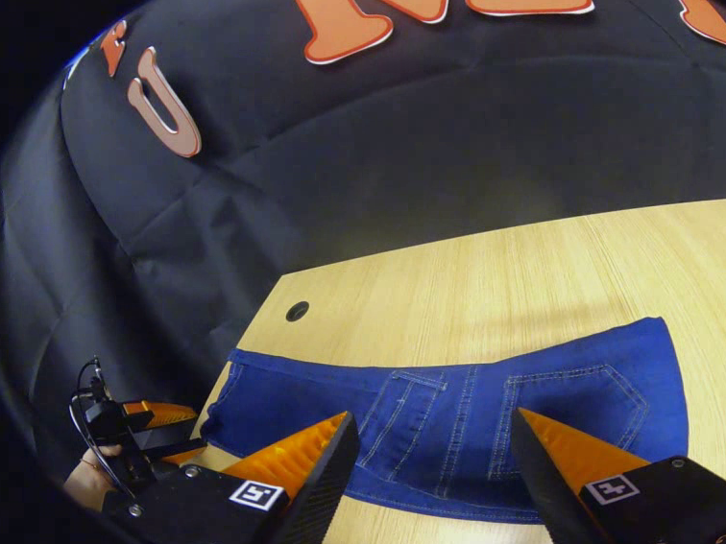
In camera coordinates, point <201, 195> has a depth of 61.7 centimetres.
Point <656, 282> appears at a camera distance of 25.2 centimetres.
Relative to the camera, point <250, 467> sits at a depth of 9.1 centimetres.
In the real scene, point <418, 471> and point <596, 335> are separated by 21.4 centimetres, point to point.
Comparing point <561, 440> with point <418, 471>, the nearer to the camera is point <561, 440>.
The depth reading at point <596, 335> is 21.7 centimetres.
